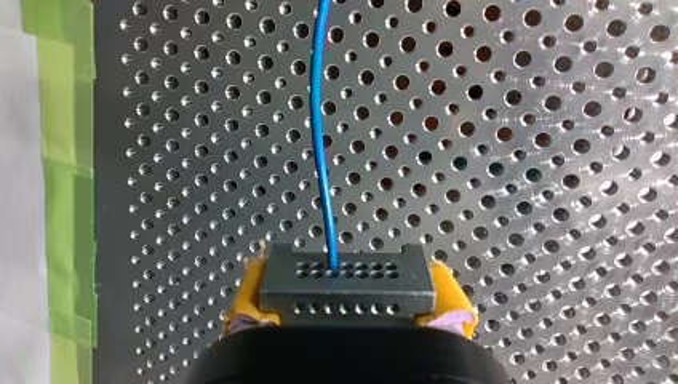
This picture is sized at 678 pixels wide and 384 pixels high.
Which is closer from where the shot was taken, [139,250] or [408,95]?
[408,95]

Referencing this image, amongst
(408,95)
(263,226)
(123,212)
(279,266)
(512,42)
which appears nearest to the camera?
(279,266)

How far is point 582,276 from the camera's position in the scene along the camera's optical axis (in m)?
0.283

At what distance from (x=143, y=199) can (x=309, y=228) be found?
11.9 centimetres

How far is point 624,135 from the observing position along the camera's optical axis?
253 millimetres

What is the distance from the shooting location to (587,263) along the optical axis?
0.280 metres

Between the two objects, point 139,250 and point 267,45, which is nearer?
point 267,45

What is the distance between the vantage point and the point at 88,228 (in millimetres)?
350

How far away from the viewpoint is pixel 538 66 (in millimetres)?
251

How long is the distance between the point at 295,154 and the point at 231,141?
0.138ft

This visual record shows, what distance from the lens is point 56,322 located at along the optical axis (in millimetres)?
390

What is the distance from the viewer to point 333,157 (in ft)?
0.957

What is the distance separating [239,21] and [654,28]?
0.713 ft

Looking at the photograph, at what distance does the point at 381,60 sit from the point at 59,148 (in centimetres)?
22.9

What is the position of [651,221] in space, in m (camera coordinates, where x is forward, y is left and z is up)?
(0.265, -0.170, -0.009)

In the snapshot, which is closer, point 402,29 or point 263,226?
point 402,29

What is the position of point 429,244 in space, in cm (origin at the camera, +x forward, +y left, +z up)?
(29.8, -5.5, -2.4)

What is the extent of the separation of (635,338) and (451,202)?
13.7 centimetres

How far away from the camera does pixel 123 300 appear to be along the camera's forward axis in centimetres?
36.6

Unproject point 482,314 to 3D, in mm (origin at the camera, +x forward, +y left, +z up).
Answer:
(305, -89, -69)

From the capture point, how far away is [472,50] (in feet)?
0.838

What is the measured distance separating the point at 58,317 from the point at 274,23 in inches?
11.52

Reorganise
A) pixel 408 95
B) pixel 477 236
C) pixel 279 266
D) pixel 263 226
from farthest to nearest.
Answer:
pixel 263 226, pixel 477 236, pixel 408 95, pixel 279 266
